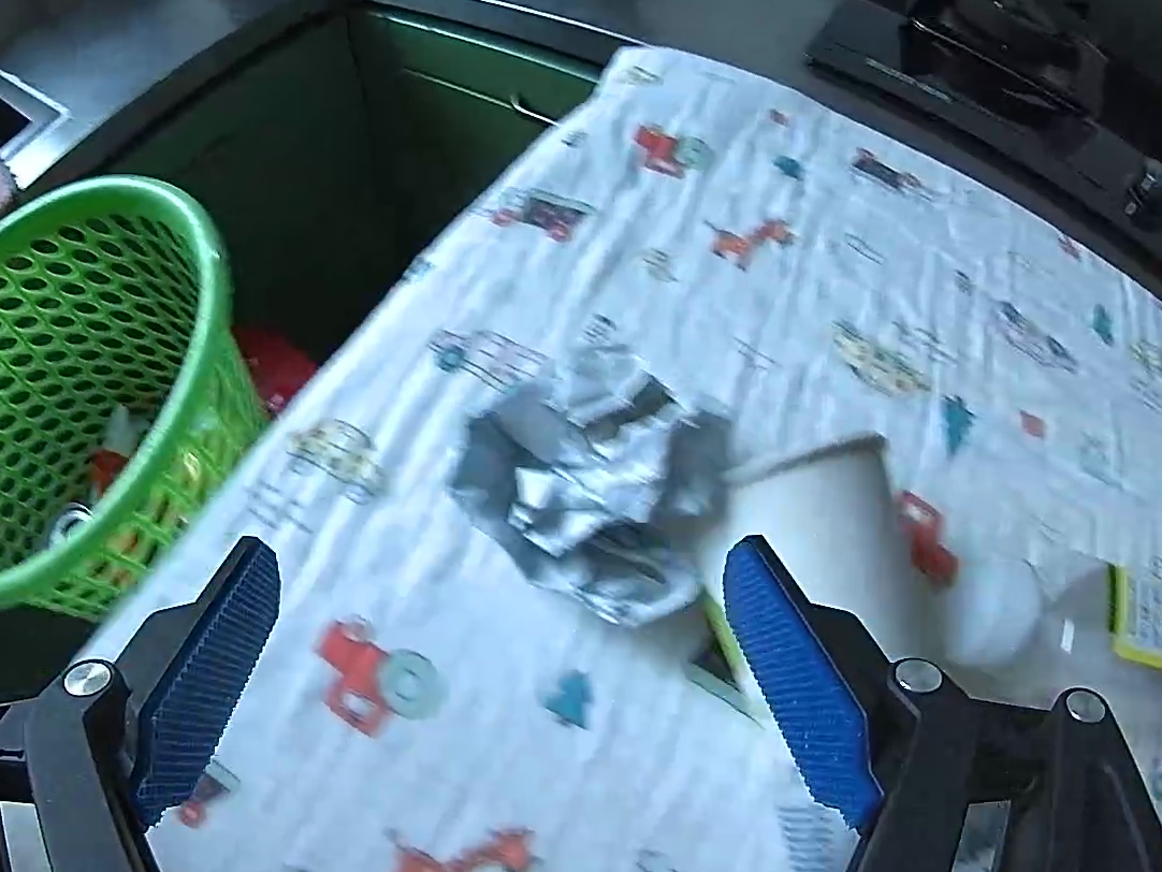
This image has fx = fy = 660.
Operator: What's the depth to the crumpled silver wrapper @ (596, 489), in inches? Tell me briefly.
Robot: Somewhere near 7.2 inches.
Operator: Can the hand, opened 1.3 inches, get around the crumpled silver wrapper @ (596, 489)?
Robot: No.
Operator: Of the patterned tablecloth @ (714, 242) and the gas stove @ (993, 38), which is a longer way from the camera? Tell me briefly.
Robot: The gas stove is further away.
Operator: Report the depth value at the paper cup @ (832, 532). Measure in inches. Tell me briefly.
Robot: It's roughly 6.2 inches from the lens.
Operator: How far are the patterned tablecloth @ (714, 242) and the gas stove @ (993, 38) from each other, in inches? Tell me briefly.
Robot: About 16.8 inches.
Operator: What's the straight distance from the paper cup @ (832, 532) over to the crumpled silver wrapper @ (596, 489), in inches? Tell me briefly.
Robot: Straight line: 2.7 inches.
